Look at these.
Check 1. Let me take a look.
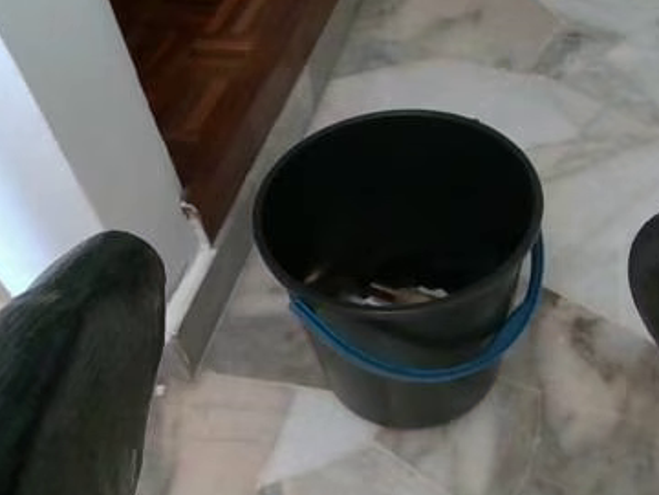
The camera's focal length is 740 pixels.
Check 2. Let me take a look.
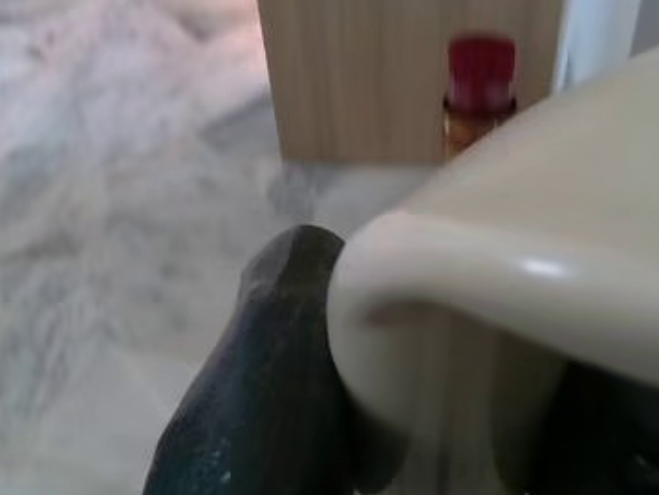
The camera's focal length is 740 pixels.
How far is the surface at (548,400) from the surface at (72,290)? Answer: 1.174 m
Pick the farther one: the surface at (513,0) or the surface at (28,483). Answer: the surface at (513,0)
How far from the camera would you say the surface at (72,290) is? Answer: 1.163 m
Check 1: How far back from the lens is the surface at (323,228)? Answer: 0.894 m
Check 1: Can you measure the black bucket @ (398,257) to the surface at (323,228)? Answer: 0.128 m
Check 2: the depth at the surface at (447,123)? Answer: 1.041 m
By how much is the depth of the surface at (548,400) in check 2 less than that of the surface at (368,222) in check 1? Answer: 0.863 m
